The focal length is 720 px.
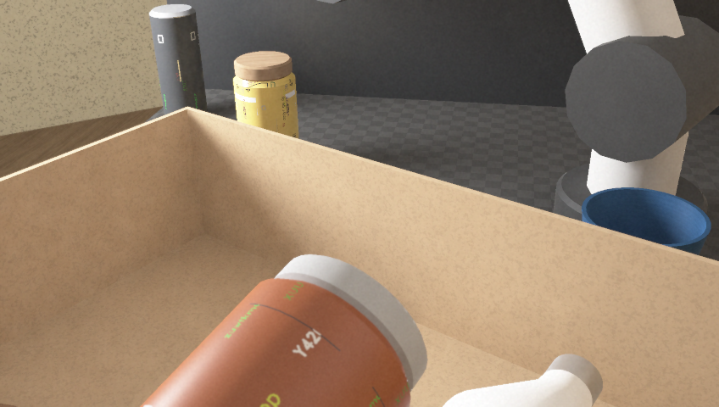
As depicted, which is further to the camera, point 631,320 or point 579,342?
point 579,342

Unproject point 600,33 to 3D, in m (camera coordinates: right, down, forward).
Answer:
(0.188, -0.133, 0.564)

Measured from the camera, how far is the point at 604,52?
1.808 feet

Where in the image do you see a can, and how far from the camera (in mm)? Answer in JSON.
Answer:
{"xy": [178, 57], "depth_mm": 847}

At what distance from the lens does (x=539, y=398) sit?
1.112ft

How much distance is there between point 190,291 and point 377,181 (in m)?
0.181

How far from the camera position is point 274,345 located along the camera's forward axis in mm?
248

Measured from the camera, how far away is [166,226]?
0.606 m

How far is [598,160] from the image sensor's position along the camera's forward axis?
61.2cm

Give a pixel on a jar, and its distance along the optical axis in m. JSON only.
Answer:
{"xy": [304, 346], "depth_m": 0.249}

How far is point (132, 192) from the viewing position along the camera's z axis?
0.567 metres

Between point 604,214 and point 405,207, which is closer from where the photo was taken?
point 405,207

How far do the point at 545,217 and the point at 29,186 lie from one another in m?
0.343

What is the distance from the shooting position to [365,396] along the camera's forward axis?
9.90 inches

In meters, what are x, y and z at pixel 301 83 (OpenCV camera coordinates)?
(-0.078, -0.161, 0.969)

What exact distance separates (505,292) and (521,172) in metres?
0.307

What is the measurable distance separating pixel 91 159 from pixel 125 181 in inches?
1.47

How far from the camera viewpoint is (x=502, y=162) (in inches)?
30.39

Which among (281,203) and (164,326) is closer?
(164,326)
